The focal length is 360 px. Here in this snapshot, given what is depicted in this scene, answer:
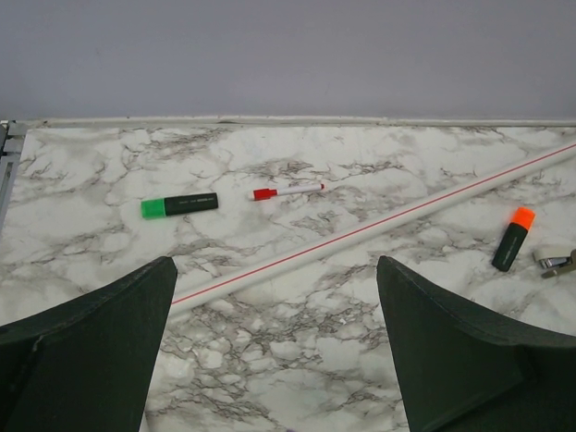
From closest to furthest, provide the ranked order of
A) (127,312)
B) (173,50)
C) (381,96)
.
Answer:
(127,312), (173,50), (381,96)

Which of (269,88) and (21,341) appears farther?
(269,88)

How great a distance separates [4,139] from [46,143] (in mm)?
84

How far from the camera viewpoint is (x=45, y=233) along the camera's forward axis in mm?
495

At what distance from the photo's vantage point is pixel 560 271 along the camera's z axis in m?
0.50

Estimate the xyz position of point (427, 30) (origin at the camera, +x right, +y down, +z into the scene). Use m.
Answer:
(0.176, -0.233, 0.453)

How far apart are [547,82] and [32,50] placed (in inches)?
28.54

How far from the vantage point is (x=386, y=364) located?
0.46 m

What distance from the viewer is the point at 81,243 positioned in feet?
1.62

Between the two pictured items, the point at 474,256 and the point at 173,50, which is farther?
the point at 474,256

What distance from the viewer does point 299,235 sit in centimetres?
51.4

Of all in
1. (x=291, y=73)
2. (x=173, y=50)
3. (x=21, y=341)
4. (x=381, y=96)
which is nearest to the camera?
(x=21, y=341)

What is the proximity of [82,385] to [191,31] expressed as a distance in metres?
0.45

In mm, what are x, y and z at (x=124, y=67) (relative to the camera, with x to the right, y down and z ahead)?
(-220, -200, 487)

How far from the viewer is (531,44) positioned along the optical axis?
0.48 metres

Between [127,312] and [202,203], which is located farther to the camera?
[202,203]

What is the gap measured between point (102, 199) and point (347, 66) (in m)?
0.39

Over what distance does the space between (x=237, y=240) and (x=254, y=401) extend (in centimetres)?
20.6

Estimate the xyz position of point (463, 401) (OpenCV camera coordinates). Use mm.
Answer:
(37, 39, 75)

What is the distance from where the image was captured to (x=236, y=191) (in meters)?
0.53

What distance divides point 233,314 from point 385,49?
0.40 m

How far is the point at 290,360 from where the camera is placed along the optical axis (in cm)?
45.3

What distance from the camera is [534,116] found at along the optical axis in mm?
614
